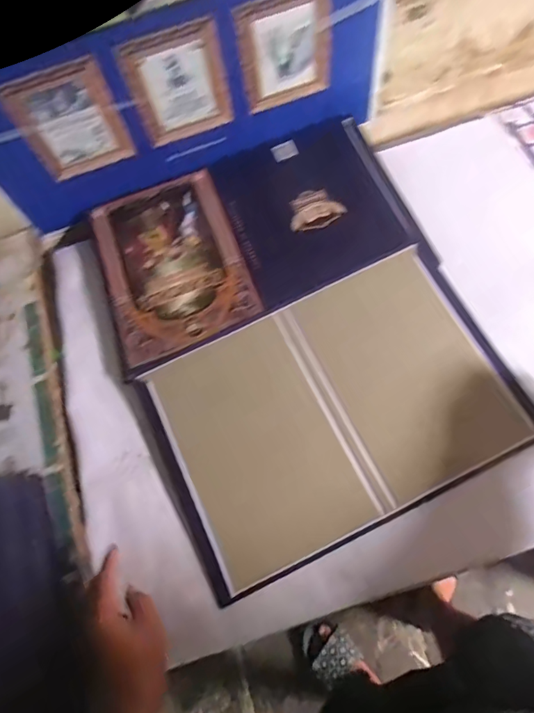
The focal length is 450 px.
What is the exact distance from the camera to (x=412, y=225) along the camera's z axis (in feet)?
2.088

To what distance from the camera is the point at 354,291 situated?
63.0cm

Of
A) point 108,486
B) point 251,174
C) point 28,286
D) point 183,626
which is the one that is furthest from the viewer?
point 251,174

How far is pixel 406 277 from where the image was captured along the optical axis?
600 mm

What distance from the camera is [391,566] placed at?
21.09 inches

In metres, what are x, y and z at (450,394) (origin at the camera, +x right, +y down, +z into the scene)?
(0.234, 0.048, 0.573)

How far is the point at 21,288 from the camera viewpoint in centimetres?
63.1

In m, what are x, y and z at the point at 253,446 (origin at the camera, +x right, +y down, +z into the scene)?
(-0.019, 0.128, 0.642)

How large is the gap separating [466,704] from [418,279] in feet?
1.761

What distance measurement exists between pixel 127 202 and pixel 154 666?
24.19 inches

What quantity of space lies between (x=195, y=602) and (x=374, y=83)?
2.506ft

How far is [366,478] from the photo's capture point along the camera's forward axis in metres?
0.535

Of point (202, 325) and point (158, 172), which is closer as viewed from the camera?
point (202, 325)

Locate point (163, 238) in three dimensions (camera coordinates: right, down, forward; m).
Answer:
(-0.155, -0.176, 0.666)

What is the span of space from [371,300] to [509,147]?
35.0cm

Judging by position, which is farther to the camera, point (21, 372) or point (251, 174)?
point (251, 174)

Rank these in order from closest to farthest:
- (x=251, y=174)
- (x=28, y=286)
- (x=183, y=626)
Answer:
(x=183, y=626) < (x=28, y=286) < (x=251, y=174)

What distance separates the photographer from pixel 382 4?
0.576m

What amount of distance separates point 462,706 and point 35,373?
684 mm

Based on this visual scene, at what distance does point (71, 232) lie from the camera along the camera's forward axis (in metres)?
0.712

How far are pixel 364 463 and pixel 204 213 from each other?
1.394 feet

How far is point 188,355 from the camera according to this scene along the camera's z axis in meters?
0.610
